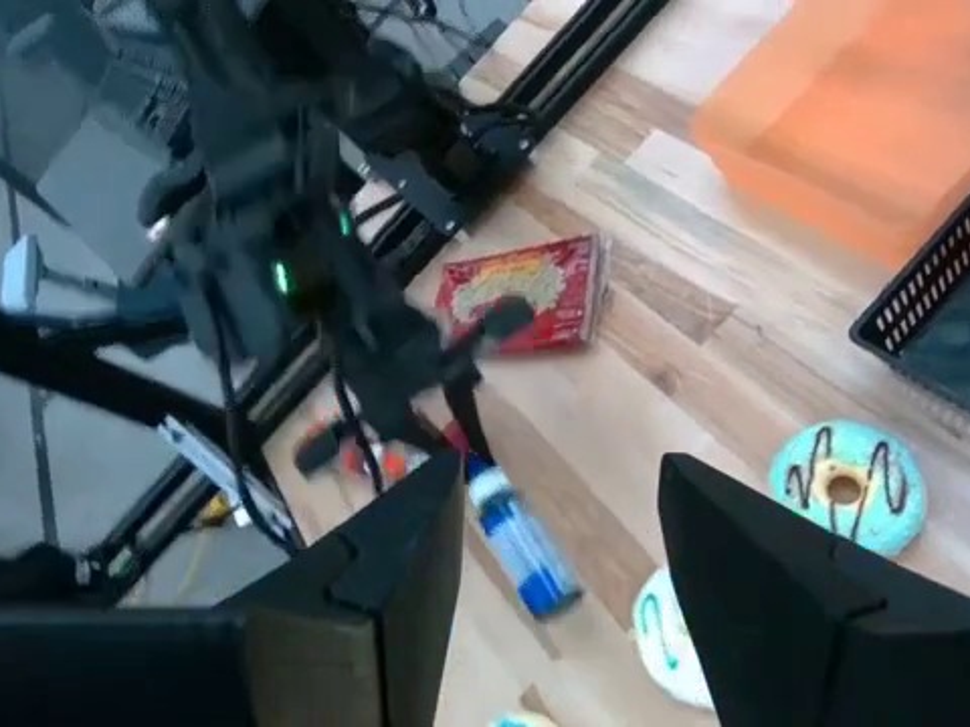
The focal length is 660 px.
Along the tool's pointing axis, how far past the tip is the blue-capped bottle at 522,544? 27.7 centimetres
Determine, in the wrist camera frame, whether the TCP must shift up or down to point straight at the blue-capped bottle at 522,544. down
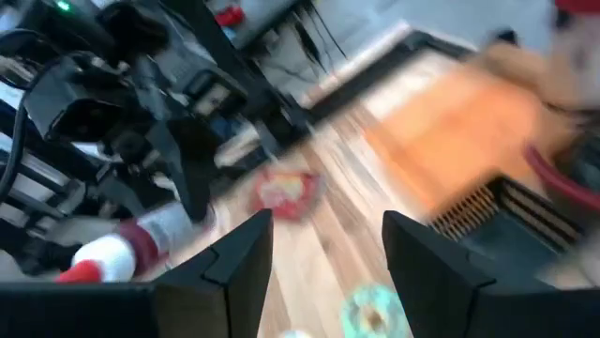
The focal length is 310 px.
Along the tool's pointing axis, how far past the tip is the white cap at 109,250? 4.4 centimetres
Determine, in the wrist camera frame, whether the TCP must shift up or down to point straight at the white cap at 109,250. down
